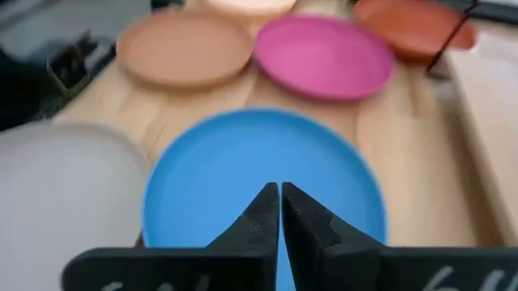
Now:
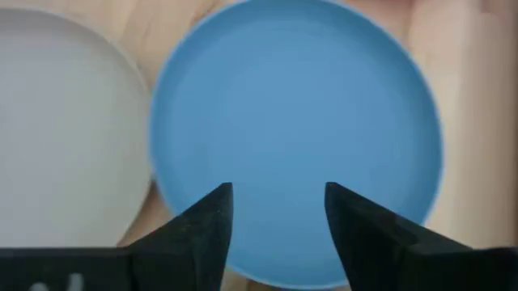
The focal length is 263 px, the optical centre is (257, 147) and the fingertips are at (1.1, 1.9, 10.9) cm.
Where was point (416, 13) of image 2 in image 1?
[360, 120]
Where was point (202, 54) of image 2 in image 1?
[192, 146]
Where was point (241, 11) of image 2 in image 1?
[222, 119]
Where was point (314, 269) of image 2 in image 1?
out of view
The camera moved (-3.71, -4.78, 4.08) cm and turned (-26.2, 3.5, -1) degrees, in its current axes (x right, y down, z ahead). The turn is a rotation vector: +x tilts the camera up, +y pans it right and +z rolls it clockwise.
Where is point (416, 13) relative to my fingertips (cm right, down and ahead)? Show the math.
Same point in image 1: (360, 120)
Lens distortion: small
Corrected for the turn = (360, 120) rotated by (26.2, -3.5, 1) degrees = (359, -13)
Parallax in x = 359 - 416 = -57 px
Pixels from centre = 359 - 257 = 102 px
Depth = (focal length * move right - pixels from centre * move ahead) / parallax = (263 * (-3.71) - 102 * 4.08) / (-57) = (-975.73 - 416.16) / (-57) = -1391.89 / (-57) = 24.4 cm
Right of the camera ~ 14.9 cm
Down from the camera ~ -12.6 cm
Offset = (right, down, depth) - fingertips = (14.9, -12.6, 24.4) - (1.1, 1.9, 10.9) = (13.8, -14.5, 13.5) cm
Would closing now pinch that exact spot? no
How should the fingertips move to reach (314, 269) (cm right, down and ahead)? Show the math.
Same point in image 1: out of view, so can't triangulate
Depth by eye ~ 17.3 cm
Right of the camera = (x - centre x) * depth / focal length = (314 - 257) * 17.3 / 263 = 3.7 cm
Down from the camera = (y - centre y) * depth / focal length = (269 - 147) * 17.3 / 263 = 8.0 cm
Offset = (right, down, depth) - fingertips = (3.7, 8.0, 17.3) - (1.1, 1.9, 10.9) = (2.6, 6.1, 6.4) cm
Would closing now pinch that exact spot? no
